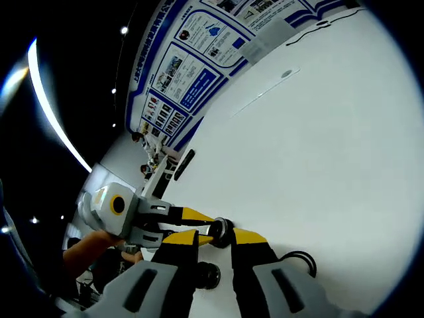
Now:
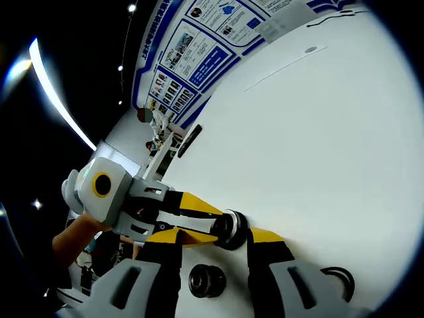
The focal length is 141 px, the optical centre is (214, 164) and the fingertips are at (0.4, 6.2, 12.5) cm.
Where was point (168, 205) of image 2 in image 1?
[172, 217]
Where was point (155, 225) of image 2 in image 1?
[164, 233]
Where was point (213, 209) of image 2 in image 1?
[207, 218]
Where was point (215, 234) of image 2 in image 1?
[211, 235]
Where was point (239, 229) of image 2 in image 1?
[226, 231]
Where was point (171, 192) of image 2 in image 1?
[173, 207]
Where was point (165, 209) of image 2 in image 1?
[168, 221]
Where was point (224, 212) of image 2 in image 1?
[216, 220]
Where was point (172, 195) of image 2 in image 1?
[174, 210]
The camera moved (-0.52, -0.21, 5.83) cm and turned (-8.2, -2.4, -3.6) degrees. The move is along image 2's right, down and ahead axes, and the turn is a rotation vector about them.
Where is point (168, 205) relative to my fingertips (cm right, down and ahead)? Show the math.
Same point in image 1: (172, 217)
Lens distortion: too large to triangulate
Depth: about 14.7 cm
Right of the camera: about -5.2 cm
Down from the camera: about 4.6 cm
Offset = (right, down, depth) - fingertips = (-5.2, 4.6, 14.7) - (0.4, 6.2, 12.5) = (-5.6, -1.6, 2.2) cm
Would the fingertips close on that exact spot? no
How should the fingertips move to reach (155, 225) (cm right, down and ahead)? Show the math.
Same point in image 1: (164, 233)
Lens distortion: too large to triangulate
Depth: about 13.2 cm
Right of the camera: about -6.4 cm
Down from the camera: about 6.6 cm
Offset = (right, down, depth) - fingertips = (-6.4, 6.6, 13.2) - (0.4, 6.2, 12.5) = (-6.8, 0.4, 0.7) cm
Would the fingertips close on that exact spot? no
